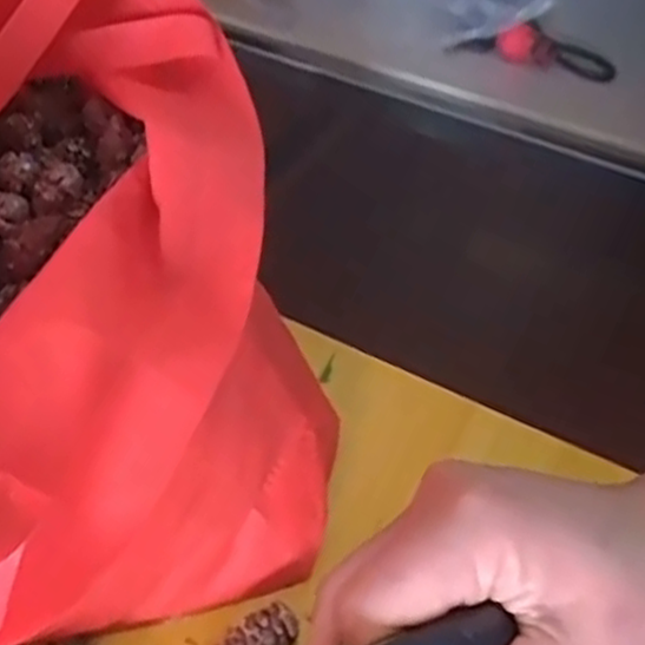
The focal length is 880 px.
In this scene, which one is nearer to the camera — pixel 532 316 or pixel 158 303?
pixel 158 303

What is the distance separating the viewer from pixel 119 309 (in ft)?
1.10

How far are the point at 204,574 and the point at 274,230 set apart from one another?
0.56 meters

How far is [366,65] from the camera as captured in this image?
697 millimetres

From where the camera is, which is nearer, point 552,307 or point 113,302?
point 113,302

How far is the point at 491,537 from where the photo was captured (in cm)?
21.8

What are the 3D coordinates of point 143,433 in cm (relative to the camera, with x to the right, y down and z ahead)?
(-6.2, 3.8, 30.4)

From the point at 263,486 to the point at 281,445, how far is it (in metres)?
0.02

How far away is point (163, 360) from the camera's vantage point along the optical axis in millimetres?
319

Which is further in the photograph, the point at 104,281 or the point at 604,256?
the point at 604,256

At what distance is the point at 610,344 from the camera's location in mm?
831

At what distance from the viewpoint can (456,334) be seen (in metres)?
0.92

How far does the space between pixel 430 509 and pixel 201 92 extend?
0.968 feet

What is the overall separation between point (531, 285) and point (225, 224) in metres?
0.49

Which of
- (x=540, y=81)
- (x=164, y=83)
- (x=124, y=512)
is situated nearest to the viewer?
(x=124, y=512)

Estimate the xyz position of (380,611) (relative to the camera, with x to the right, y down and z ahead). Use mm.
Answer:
(13, 67, 210)

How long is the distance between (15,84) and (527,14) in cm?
39.5

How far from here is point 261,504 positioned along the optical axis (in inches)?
15.31

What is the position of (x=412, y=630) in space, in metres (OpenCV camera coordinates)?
(0.021, 0.071, 0.209)

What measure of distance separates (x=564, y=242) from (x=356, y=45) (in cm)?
23.3

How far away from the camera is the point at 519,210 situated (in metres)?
0.71

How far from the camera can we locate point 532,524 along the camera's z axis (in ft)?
0.73

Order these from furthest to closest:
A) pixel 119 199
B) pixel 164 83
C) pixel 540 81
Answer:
pixel 540 81, pixel 164 83, pixel 119 199
